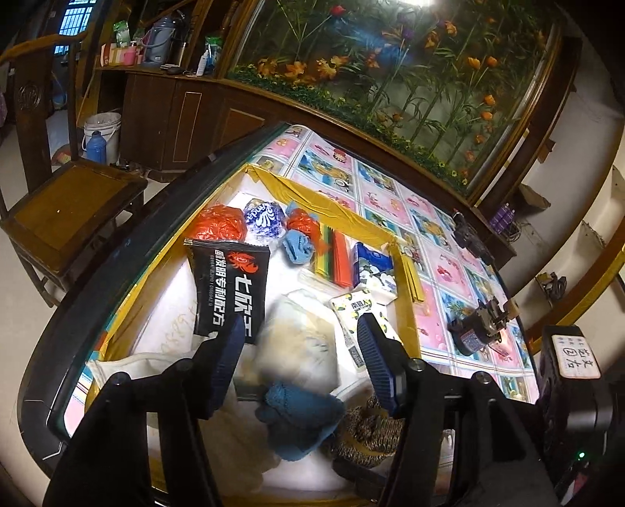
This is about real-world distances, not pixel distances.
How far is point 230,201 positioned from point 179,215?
62 millimetres

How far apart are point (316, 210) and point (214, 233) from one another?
15.4 cm

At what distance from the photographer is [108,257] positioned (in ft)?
0.551

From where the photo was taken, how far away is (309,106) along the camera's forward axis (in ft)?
3.710

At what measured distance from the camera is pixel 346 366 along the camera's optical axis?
0.178m

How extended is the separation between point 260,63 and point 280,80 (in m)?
0.171

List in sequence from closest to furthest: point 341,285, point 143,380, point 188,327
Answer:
point 143,380 < point 188,327 < point 341,285

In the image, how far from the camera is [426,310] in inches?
11.95

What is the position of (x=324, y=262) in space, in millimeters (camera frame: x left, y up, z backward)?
(-25, -6, -249)

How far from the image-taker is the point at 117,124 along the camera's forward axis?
42.05 inches

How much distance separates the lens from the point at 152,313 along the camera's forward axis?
0.497ft

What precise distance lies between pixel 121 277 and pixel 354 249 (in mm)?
256

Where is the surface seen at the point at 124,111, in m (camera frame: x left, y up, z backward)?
(1.119, 0.928, -1.014)

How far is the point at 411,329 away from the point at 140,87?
1662mm

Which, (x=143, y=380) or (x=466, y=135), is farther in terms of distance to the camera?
(x=466, y=135)

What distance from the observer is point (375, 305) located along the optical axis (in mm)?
227

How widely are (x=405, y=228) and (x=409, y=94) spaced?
1.121 metres

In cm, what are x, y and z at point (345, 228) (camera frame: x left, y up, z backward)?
(-6.0, 3.8, -31.6)

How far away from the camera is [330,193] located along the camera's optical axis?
0.420m

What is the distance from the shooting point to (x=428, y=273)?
37.7cm

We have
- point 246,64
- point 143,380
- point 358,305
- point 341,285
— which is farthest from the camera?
point 246,64

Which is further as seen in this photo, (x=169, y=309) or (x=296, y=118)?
(x=296, y=118)

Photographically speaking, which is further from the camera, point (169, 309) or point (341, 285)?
point (341, 285)
